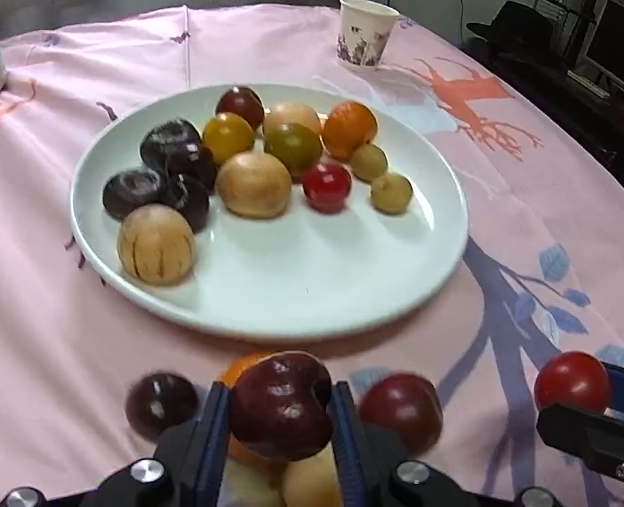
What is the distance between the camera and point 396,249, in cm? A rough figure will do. 26 centimetres
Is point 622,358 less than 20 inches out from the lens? yes
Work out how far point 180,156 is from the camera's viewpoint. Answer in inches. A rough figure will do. 10 inches
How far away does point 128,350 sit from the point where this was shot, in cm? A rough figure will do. 19 centimetres
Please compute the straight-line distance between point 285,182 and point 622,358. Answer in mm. 263 millimetres
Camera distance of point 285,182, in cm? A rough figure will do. 26 centimetres
